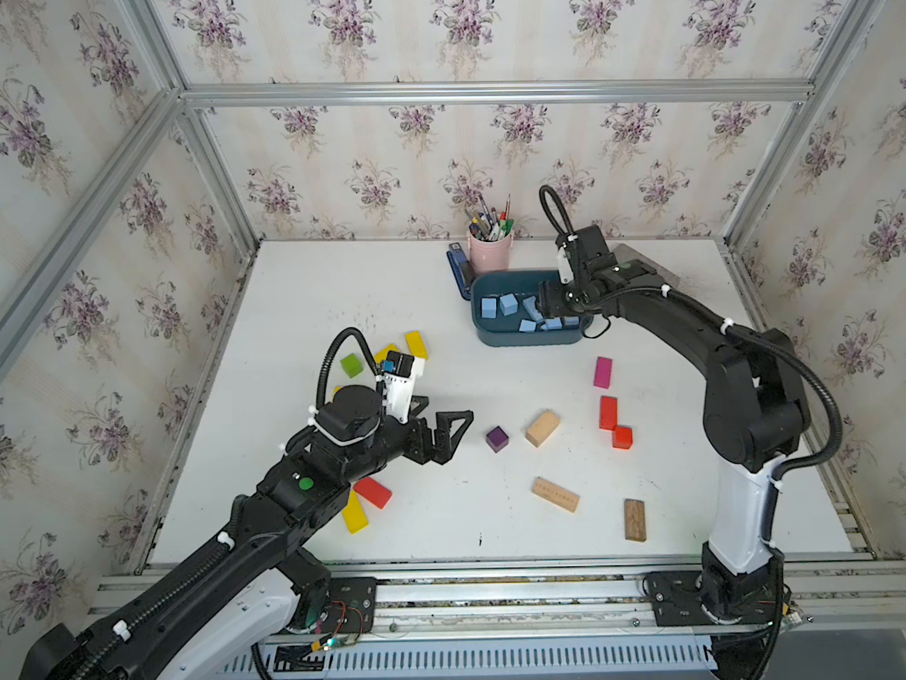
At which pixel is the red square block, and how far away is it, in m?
(622, 436), 0.902 m
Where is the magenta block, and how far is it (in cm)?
(603, 367), 100.2 cm
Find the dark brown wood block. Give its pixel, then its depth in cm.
(634, 510), 82.6 cm
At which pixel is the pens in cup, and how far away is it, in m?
(488, 227), 1.125 m
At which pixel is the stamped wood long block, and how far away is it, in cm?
(544, 489), 84.4 cm
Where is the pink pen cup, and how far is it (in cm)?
(484, 257), 113.2 cm
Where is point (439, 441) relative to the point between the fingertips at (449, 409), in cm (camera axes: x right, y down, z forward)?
-0.8, 1.8, -9.9
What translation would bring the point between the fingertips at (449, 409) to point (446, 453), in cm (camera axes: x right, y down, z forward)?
0.1, 3.5, -9.7
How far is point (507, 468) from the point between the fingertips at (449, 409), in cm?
19.3
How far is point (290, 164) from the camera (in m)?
1.10
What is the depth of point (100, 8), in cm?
76.9
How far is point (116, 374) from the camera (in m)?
0.81
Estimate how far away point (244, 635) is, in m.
0.56
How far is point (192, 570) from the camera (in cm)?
46.9
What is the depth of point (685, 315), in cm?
60.2
